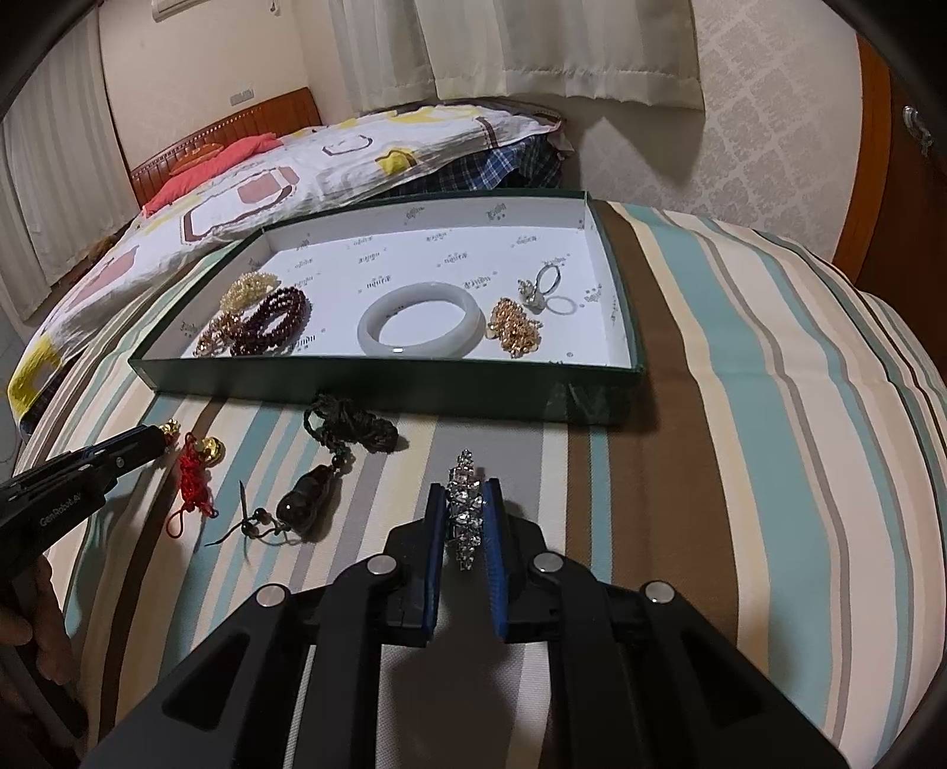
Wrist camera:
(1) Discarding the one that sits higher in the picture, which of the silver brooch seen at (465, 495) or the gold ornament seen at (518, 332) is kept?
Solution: the silver brooch
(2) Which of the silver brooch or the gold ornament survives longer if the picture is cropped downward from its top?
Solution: the silver brooch
